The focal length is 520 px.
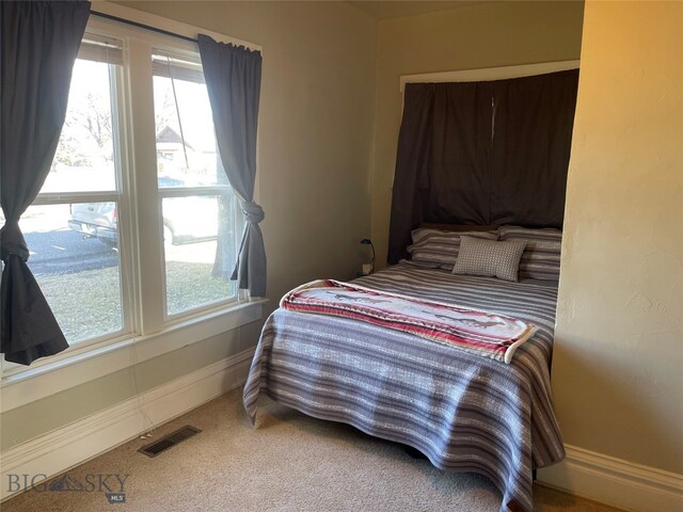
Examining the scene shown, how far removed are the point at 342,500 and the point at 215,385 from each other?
1.22 m

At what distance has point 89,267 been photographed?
7.80 ft

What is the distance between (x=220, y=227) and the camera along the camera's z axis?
304 centimetres

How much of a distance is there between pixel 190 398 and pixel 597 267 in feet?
7.06

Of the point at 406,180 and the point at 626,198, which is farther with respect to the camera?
the point at 406,180

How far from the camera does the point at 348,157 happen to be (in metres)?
4.03

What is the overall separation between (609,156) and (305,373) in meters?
1.64

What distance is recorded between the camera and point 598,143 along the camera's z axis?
6.36 feet

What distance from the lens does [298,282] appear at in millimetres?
3617

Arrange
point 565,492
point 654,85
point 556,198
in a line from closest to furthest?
point 654,85
point 565,492
point 556,198

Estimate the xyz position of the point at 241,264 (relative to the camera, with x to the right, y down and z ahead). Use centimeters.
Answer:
(-59, 5, 303)

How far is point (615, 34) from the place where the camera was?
1858 millimetres

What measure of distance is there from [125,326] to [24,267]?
0.65 m

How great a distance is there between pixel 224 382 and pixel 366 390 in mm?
1082

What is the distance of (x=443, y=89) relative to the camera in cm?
394

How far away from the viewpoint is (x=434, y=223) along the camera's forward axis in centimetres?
407

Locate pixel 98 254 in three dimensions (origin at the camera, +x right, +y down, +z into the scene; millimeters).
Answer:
(-1136, -7, 2416)

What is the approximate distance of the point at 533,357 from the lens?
208 cm

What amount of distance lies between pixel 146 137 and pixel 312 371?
4.56 feet

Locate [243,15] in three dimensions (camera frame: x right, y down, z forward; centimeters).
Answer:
(-55, -137, 293)

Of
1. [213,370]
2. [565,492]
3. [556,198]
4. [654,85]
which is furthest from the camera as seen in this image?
[556,198]

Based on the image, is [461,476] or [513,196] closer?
[461,476]

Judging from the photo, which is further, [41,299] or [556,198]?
[556,198]
